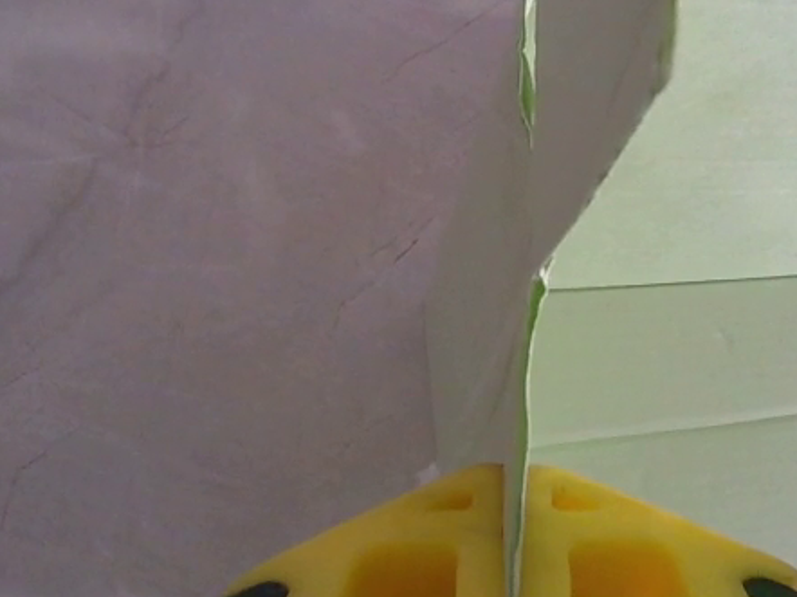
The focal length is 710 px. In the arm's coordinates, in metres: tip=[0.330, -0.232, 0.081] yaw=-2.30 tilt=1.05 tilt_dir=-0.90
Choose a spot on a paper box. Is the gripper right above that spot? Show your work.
Paper box: pixel (686, 311)
Spot straight below the gripper: (424, 574)
Gap right in the picture ≈ 0.068 m
Gap up in the picture ≈ 0.067 m
Picture right, in the arm's axes = (cos(yaw), sin(yaw)) = (cos(-2.30), sin(-2.30)) = (-0.666, -0.746)
Picture up, in the arm's axes = (-sin(yaw), cos(yaw)) = (0.746, -0.666)
Move = gap right × picture right + gap up × picture up = 0.068 × (-0.666, -0.746) + 0.067 × (0.746, -0.666) = (0.005, -0.095) m
Goal = tip + move = (0.330, -0.232) + (0.005, -0.095) = (0.335, -0.327) m
Length of the move = √(0.005² + (-0.095)²) = 0.095 m
Lined up (within 0.02 m)? 0.095 ≥ 0.02, so no
